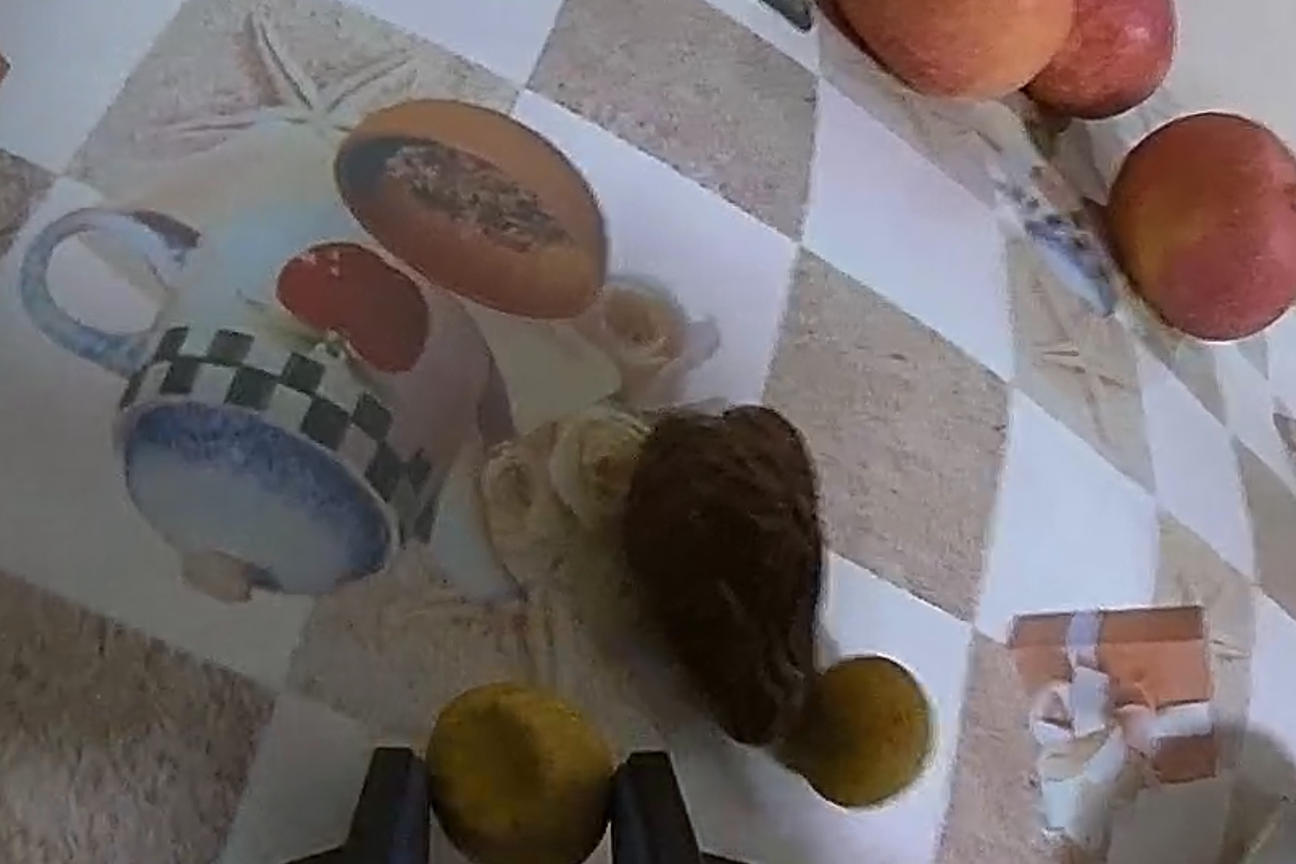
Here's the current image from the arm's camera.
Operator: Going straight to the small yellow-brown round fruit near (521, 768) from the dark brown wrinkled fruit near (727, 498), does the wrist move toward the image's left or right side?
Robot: left
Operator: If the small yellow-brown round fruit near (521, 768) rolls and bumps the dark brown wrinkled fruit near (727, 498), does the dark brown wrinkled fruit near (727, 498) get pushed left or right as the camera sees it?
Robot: right
